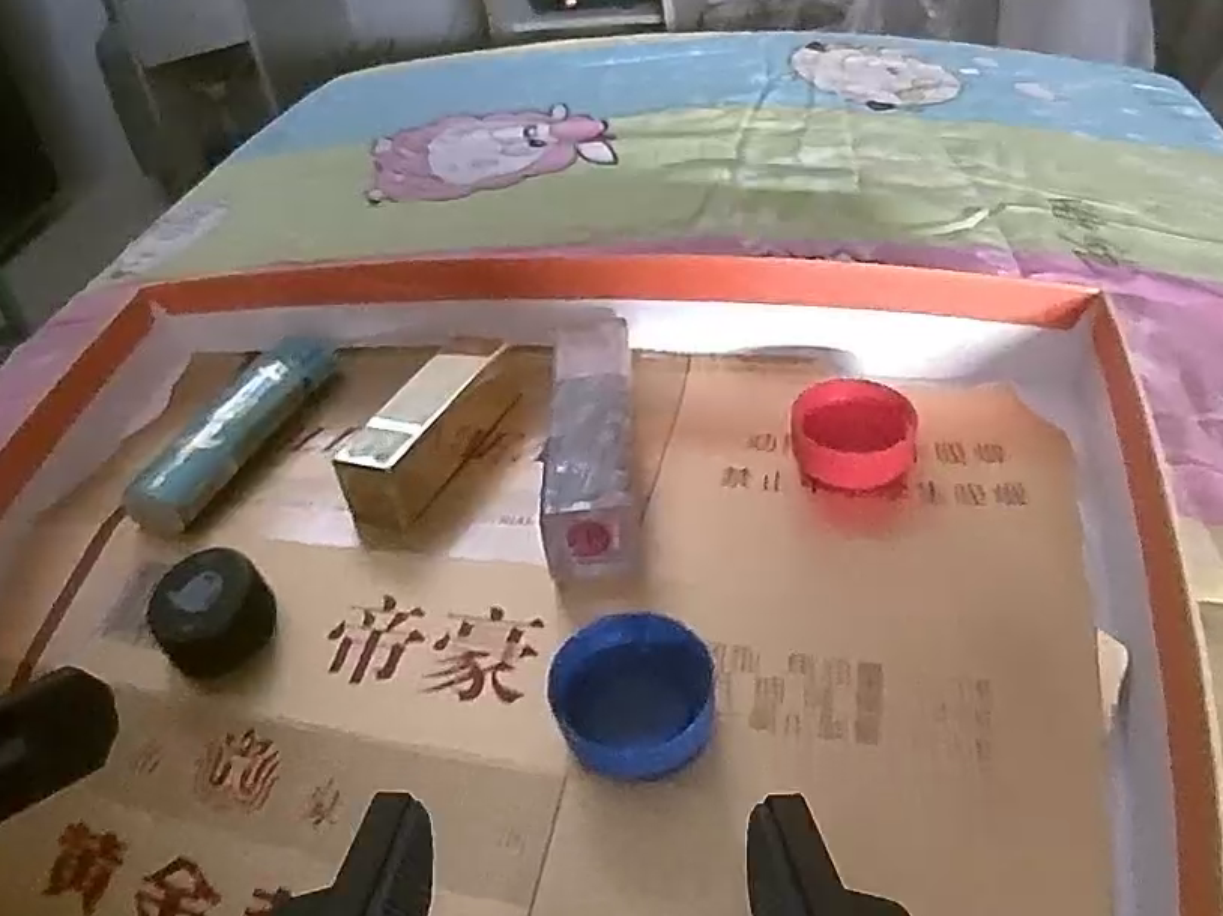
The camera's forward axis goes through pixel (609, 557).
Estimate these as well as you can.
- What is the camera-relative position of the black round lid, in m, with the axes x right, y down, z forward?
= -0.087, 0.009, 0.195
